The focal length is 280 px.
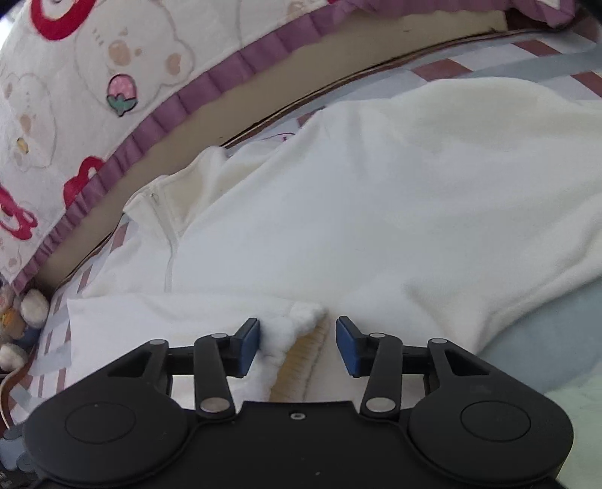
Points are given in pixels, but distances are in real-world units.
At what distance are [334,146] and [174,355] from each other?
0.226m

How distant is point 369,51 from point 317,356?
0.442 meters

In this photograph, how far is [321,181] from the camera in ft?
0.782

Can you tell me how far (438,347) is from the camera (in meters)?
0.083

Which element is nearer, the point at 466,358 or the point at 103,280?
the point at 466,358

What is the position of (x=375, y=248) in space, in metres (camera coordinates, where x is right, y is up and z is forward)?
(0.053, 0.008, 0.183)

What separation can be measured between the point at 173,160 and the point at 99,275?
0.807 feet

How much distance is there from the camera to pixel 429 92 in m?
0.200

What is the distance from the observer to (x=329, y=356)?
14.6 cm

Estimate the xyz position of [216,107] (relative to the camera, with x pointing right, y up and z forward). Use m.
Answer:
(-0.131, 0.248, 0.395)

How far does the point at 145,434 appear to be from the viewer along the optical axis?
0.042 metres

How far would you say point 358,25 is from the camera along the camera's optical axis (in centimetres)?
30.3

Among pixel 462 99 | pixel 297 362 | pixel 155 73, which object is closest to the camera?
pixel 297 362

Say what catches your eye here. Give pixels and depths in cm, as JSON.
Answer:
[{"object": "white fleece", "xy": [376, 226], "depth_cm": 19.1}]

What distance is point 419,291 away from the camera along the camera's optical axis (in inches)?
5.51

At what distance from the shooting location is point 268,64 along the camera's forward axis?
1.141 ft

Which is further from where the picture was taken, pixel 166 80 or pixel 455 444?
pixel 166 80

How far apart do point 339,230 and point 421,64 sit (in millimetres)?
326
